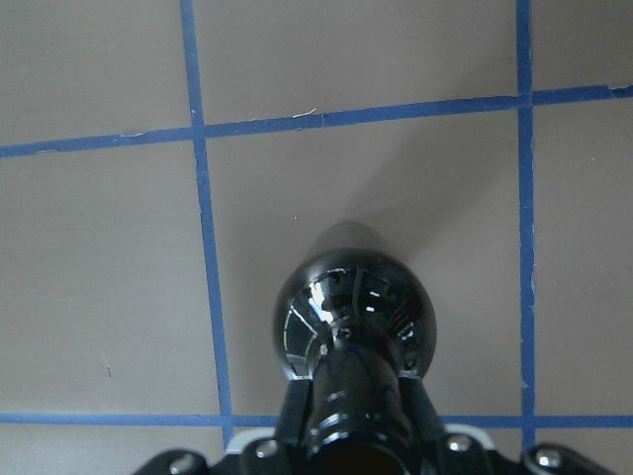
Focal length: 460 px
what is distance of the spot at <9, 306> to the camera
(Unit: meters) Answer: 0.404 m.
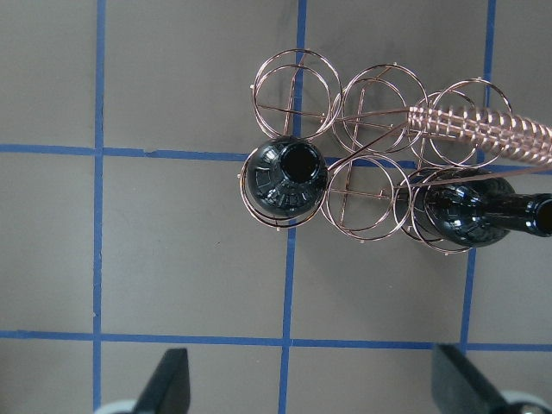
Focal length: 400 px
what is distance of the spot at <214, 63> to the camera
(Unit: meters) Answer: 0.487 m.
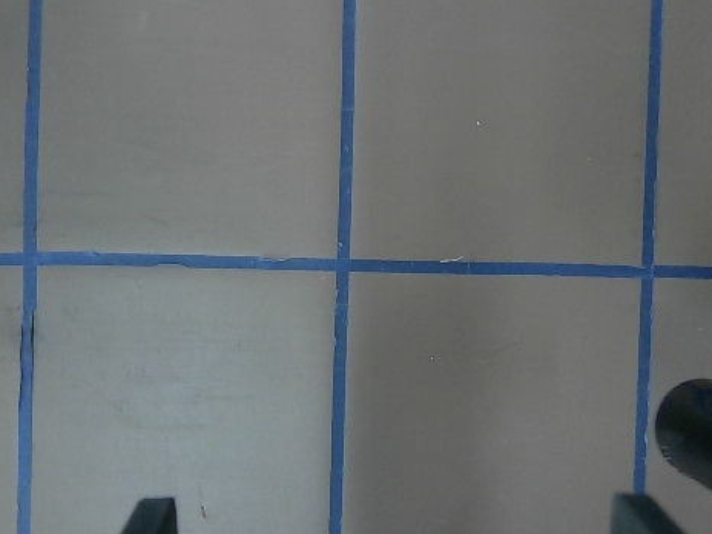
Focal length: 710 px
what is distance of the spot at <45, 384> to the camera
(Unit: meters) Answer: 0.543 m.
